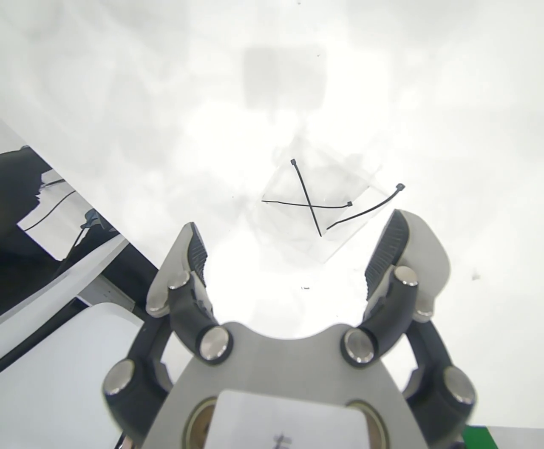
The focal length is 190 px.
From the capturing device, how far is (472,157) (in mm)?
166

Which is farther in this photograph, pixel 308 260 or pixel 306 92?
pixel 308 260

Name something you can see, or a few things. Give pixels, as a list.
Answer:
- thin black zip ties (310, 205)
- clear sheet (340, 178)

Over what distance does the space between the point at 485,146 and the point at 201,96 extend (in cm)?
25.3

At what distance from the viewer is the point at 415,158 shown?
0.567 ft

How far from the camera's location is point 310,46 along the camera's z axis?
147 millimetres

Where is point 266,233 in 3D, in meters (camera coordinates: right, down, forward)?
(-0.027, 0.029, 0.237)

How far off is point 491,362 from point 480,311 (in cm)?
13.3

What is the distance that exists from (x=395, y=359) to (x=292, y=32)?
1.517 feet

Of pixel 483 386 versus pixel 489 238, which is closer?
pixel 489 238

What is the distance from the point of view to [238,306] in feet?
1.047

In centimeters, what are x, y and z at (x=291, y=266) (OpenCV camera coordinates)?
(0.4, 7.7, 25.9)

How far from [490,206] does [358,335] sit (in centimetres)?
21.8

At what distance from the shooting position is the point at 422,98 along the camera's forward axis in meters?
0.152

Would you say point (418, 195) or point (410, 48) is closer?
point (410, 48)

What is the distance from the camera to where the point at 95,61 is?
0.555 feet

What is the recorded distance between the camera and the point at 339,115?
0.543 ft

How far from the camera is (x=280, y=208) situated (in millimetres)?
218
